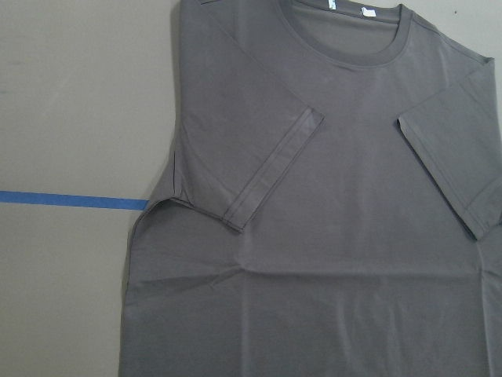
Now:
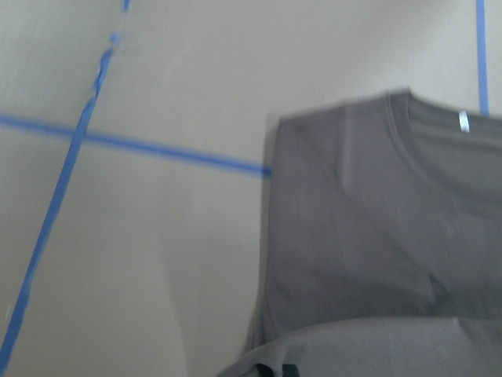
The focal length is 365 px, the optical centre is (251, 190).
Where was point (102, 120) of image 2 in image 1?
out of view
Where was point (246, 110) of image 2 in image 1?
[136, 142]
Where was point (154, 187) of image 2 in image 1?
[42, 237]
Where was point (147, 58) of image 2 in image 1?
[17, 93]
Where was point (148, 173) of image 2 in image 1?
[33, 222]
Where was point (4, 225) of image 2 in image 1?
out of view
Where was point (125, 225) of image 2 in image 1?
[13, 284]
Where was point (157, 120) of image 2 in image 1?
[36, 162]
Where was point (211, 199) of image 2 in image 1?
[107, 242]
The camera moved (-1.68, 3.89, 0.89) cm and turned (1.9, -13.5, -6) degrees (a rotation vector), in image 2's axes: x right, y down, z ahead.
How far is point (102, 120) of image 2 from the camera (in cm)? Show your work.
Match in image 1: out of view, so can't triangulate
Depth ≈ 35.1 cm
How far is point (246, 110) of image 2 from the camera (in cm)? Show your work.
Match in image 1: (136, 142)
Lens distortion: small
Without the rotation = (136, 142) rotated by (-1.9, 13.5, 6) degrees = (230, 149)
Parallax in y = 149 - 110 = 39 px
Pixels from centre = 149 - 190 = -41 px
Depth = (focal length × move down - pixels from centre × move ahead) / parallax = (365 × 3.89 - (-41) × 0.89) / 39 = (1419.85 - (-36.49)) / 39 = 1456.34 / 39 = 37.3 cm
